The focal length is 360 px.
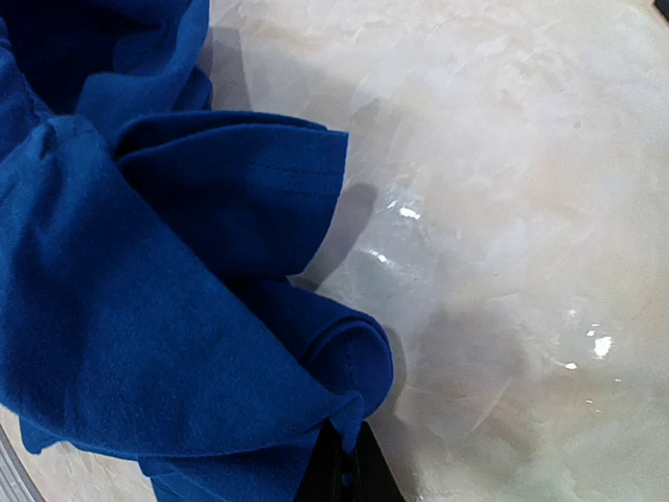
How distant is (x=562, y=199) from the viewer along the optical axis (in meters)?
0.115

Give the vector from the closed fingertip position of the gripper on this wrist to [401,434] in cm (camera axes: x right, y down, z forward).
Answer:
(2.3, 1.5, 2.6)

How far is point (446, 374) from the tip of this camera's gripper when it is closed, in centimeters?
4.6

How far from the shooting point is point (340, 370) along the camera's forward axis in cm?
11.3

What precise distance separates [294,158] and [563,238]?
100mm

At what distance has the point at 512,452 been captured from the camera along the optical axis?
107 mm

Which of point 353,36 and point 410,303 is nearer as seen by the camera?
point 410,303

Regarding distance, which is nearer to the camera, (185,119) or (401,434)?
(185,119)

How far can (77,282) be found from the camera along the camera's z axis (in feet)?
0.238

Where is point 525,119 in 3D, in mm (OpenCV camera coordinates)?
(75, -52, 122)

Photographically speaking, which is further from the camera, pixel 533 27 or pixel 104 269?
pixel 533 27

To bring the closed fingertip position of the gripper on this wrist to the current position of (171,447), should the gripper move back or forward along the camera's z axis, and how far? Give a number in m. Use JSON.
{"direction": "back", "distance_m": 0.019}

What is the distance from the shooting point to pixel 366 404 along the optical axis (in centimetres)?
11.4

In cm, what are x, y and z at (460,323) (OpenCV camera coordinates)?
(4.4, 2.6, 11.9)

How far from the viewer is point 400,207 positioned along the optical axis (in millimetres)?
131

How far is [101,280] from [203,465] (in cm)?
6.4

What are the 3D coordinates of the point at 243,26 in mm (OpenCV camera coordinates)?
(-52, -124, 166)

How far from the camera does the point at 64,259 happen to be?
2.78 inches

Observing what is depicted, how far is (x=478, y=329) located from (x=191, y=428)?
0.318ft

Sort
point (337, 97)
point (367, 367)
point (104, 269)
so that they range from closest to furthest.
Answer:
point (104, 269) → point (367, 367) → point (337, 97)

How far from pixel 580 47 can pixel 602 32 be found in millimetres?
20

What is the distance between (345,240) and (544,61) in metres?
0.118

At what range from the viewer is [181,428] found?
7.7 centimetres

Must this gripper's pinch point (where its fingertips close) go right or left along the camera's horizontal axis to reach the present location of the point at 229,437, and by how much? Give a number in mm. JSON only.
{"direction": "left", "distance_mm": 29}

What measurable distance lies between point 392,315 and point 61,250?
0.107 metres

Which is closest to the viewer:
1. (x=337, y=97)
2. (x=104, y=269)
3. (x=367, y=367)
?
(x=104, y=269)

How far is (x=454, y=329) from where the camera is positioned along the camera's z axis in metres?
0.120
